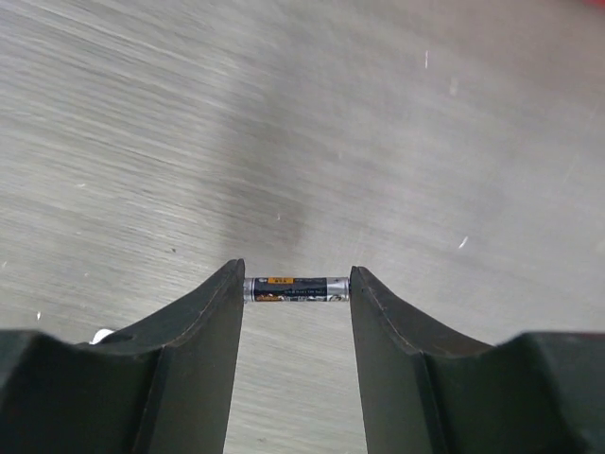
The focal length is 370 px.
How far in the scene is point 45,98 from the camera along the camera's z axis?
0.609 ft

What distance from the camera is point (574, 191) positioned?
228mm

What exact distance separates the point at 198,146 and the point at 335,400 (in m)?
0.17

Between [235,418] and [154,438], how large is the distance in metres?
0.18

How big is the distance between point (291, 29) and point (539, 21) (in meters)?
0.14

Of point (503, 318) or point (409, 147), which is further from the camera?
point (503, 318)

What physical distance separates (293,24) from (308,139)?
2.36 inches

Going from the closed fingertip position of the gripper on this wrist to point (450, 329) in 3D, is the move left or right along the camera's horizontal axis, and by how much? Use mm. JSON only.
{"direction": "right", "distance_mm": 35}

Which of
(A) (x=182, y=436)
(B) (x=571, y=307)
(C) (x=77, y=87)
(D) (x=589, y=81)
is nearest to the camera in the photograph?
(A) (x=182, y=436)

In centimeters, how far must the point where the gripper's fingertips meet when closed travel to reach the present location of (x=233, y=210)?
7.3

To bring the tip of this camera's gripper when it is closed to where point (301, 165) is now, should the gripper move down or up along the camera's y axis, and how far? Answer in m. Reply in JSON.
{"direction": "up", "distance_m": 0.052}

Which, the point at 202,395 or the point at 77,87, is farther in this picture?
the point at 77,87

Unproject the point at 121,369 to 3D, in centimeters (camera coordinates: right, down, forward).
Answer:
(-2.4, 1.9, 4.9)

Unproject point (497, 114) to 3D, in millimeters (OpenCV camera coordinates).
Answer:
(113, -65, 214)

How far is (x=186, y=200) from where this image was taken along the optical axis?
0.663ft

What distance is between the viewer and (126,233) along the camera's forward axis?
0.20 m

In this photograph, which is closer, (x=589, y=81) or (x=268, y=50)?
(x=268, y=50)

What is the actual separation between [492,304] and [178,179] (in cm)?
20.6

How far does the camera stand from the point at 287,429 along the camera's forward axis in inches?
9.17

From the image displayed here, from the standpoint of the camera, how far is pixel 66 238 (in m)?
0.20

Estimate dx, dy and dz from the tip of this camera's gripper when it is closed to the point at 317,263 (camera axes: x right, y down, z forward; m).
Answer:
(0.011, 0.003, 0.067)

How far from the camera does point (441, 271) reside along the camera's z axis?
0.23 metres

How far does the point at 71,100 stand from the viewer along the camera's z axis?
0.19 meters

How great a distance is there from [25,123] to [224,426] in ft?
0.59

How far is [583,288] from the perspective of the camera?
0.791ft

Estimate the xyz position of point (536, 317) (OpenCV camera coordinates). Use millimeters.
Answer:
(153, 59, 241)

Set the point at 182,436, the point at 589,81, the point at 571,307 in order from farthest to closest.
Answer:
the point at 571,307 > the point at 589,81 > the point at 182,436
